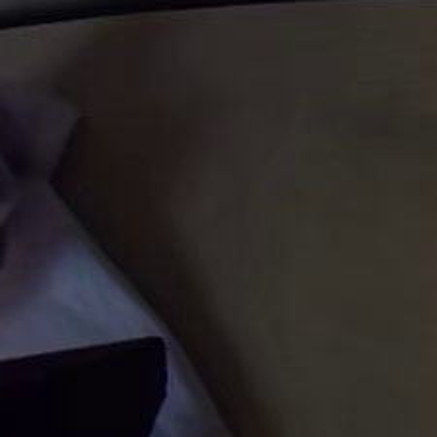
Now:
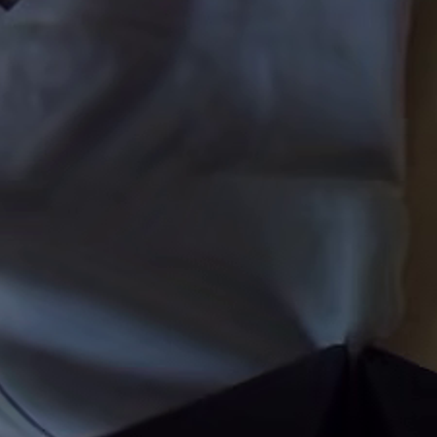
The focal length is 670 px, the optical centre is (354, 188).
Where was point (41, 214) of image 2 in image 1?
out of view
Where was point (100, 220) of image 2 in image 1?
out of view
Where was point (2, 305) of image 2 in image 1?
out of view
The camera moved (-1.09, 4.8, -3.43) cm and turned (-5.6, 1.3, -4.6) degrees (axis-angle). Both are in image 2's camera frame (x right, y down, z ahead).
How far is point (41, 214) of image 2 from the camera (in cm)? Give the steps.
Same point in image 1: out of view, so can't triangulate
Depth ≈ 16.9 cm
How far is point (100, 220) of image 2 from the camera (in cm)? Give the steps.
Same point in image 1: out of view, so can't triangulate
Depth ≈ 16.9 cm
